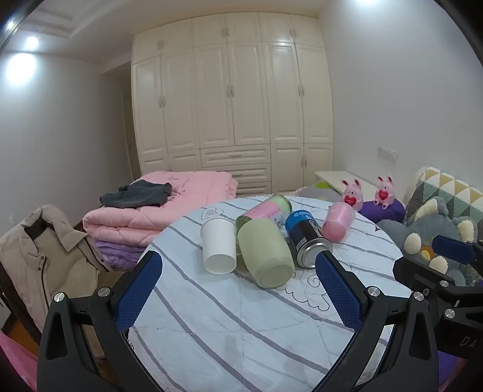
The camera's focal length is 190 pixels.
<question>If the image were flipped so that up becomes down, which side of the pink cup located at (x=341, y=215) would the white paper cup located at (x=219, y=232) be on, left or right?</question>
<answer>Left.</answer>
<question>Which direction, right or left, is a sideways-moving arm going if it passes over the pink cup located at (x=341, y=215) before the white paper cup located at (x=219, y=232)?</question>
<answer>Left.</answer>
